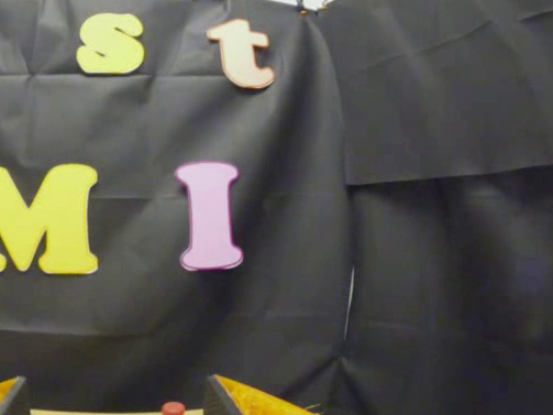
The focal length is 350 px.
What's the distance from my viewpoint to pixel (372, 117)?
about 1019 millimetres

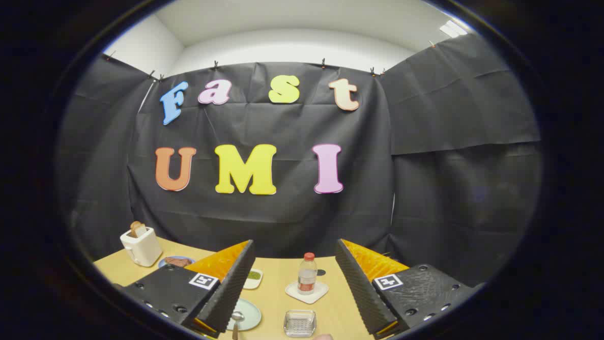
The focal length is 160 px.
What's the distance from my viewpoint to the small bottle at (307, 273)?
about 384 millimetres

